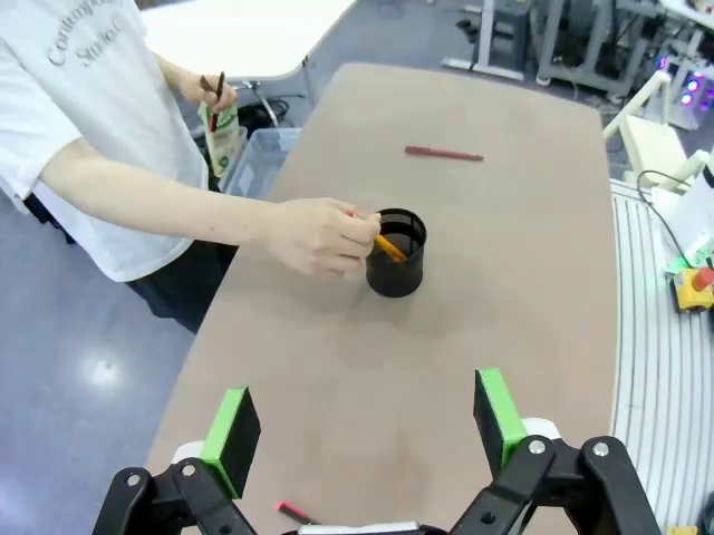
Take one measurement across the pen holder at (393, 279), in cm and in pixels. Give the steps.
True span ≈ 12.3 cm
Edge pixels: (391, 297), (400, 208)
Apparent span = √((400 - 391)² + (297 - 208)²) = 89 px
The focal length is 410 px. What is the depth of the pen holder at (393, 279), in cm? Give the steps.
Depth = focal length · true span / apparent span = 410 · 12.3 / 89 = 56.7 cm
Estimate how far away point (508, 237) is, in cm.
60.2
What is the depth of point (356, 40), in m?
2.670
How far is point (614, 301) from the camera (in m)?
0.532
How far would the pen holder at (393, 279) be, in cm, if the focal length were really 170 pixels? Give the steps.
Depth = focal length · true span / apparent span = 170 · 12.3 / 89 = 23.5 cm
